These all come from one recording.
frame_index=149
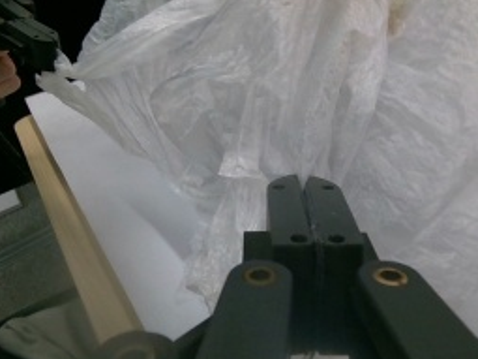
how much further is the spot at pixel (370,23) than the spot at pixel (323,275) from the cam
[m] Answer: About 0.066 m further away.
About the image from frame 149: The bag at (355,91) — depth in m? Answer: It's roughly 0.145 m from the lens.
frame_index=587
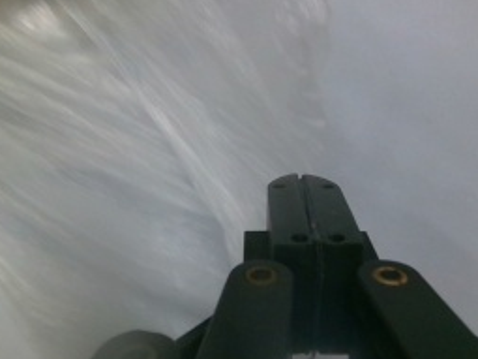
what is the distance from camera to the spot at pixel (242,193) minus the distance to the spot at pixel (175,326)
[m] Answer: Around 0.023 m deeper.
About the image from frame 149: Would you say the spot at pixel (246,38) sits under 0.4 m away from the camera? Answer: Yes
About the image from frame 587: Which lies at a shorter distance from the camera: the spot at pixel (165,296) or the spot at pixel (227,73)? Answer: Closer: the spot at pixel (165,296)
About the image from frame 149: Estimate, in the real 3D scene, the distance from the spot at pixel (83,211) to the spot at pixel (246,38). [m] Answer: ~0.243 m
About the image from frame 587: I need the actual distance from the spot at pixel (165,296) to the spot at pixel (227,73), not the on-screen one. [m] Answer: Looks like 0.085 m.
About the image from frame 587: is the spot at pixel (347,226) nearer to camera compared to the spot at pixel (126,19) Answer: Yes
